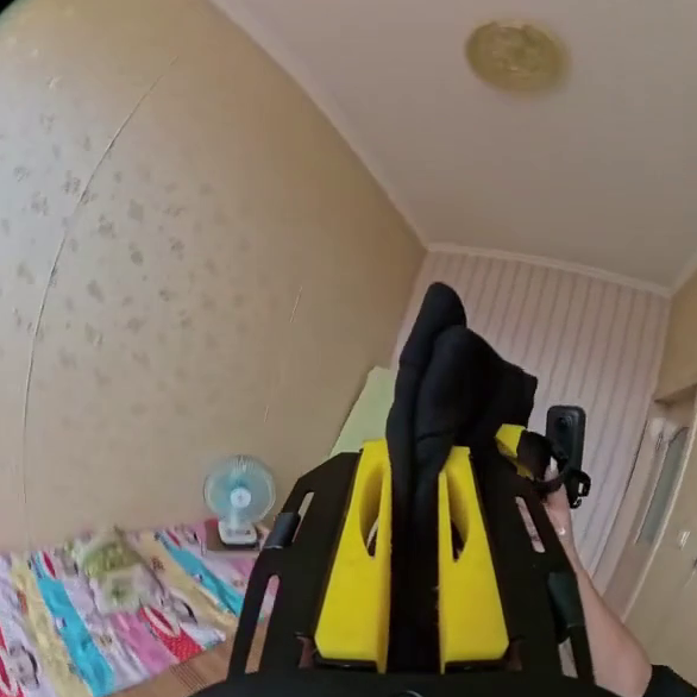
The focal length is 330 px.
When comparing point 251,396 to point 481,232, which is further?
point 481,232

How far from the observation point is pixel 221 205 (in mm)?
1576

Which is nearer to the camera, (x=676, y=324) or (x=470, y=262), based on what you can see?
(x=676, y=324)

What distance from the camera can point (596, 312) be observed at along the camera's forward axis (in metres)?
2.195

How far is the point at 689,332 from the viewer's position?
53.00 inches

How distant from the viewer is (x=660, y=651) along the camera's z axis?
491 millimetres

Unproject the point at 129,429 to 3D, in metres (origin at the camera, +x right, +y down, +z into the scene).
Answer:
(-0.965, 0.278, 1.299)

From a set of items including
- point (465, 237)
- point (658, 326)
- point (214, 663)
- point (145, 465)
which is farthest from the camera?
point (465, 237)

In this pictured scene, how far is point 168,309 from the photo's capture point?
1437 millimetres

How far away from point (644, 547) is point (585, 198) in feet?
7.331

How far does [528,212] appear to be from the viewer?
2.110 metres

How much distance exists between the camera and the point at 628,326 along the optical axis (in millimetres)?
2022

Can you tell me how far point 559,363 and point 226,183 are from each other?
2.451m

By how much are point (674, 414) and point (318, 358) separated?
2.452 metres

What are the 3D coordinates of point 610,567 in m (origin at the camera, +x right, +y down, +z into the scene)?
(1.883, 1.496, 1.543)

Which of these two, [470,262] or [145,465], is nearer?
[145,465]

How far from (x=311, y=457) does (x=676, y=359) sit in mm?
2590

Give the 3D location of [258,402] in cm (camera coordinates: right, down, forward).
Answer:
(-51.7, 28.7, 190.3)

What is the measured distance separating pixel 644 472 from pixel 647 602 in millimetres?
1182

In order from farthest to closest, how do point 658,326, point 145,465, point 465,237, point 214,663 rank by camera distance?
point 465,237 > point 658,326 > point 145,465 > point 214,663

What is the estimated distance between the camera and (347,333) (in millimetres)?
2484

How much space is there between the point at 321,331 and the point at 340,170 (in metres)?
1.082

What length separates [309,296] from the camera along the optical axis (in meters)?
2.145
